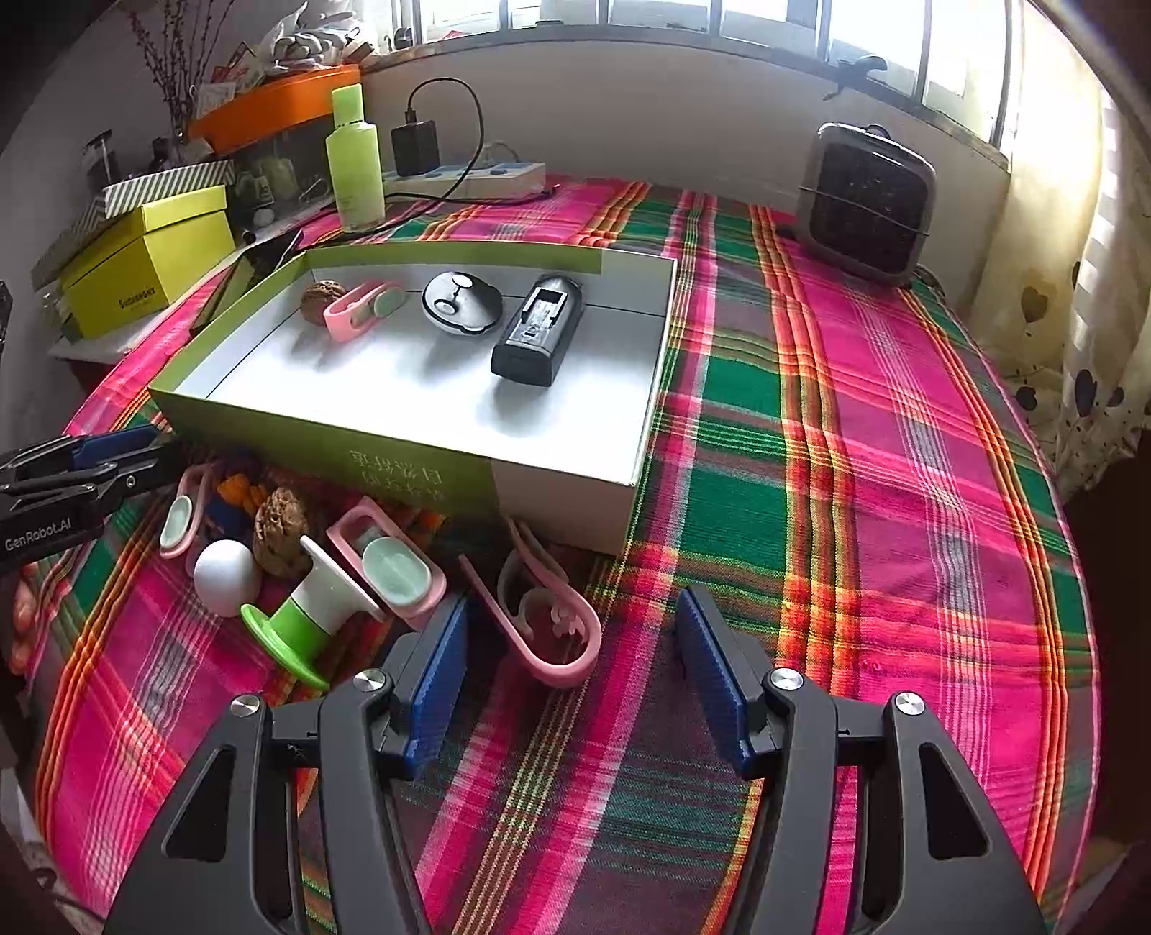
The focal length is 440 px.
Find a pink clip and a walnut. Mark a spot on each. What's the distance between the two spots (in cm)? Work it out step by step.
Pink clip: pixel (573, 618), depth: about 11.3 cm
Walnut: pixel (321, 293), depth: about 20.9 cm
Offset in the image plane: about 20.4 cm
Depth offset = 20.9 - 11.3 = 9.6 cm
Distance = sqrt(offset in the image plane^2 + depth offset^2) = sqrt(20.4^2 + 9.6^2) = 22.5 cm
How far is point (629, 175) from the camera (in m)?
0.482
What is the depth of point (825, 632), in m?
0.117
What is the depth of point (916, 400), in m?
0.191
